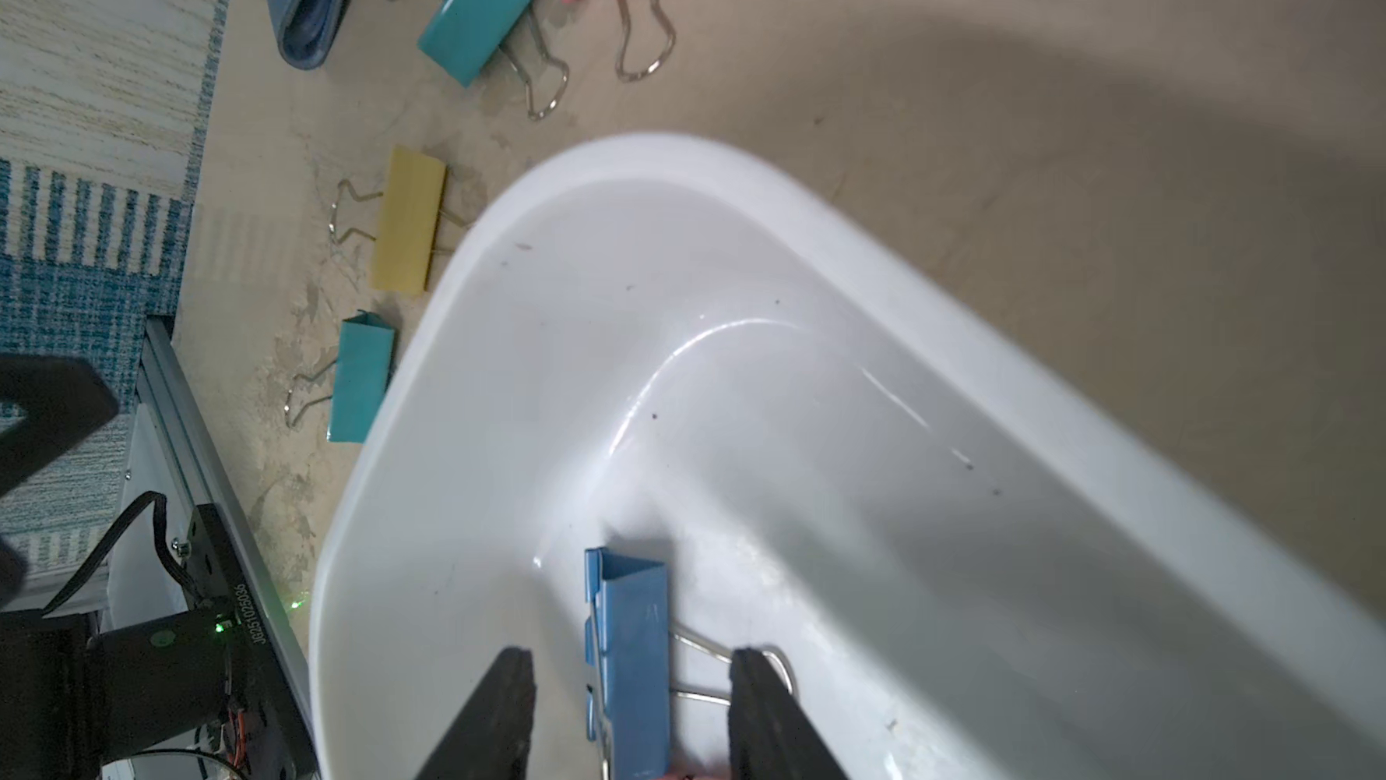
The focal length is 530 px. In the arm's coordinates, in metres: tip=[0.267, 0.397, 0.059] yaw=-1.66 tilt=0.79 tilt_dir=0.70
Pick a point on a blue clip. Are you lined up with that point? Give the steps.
Blue clip: at (625, 628)
Going straight down, the gripper lands at: (738, 611)
Offset right in the image ≈ -0.024 m
Offset up in the image ≈ -0.005 m
Image right, in the arm's axes = (cos(yaw), sin(yaw)) = (cos(-1.66), sin(-1.66)) = (-0.089, -0.996)
Image up, in the arm's axes = (-sin(yaw), cos(yaw)) = (0.996, -0.089)
Move = offset right * image right + offset up * image up = -0.024 * (-0.089, -0.996) + (-0.005) * (0.996, -0.089) = (-0.003, 0.024) m
New position = tip + move = (0.267, 0.397) + (-0.003, 0.024) = (0.264, 0.421) m
Distance to move = sqrt((-0.003)^2 + 0.024^2) = 0.024 m
Lined up (within 0.02 m)? 0.024 >= 0.02, so no
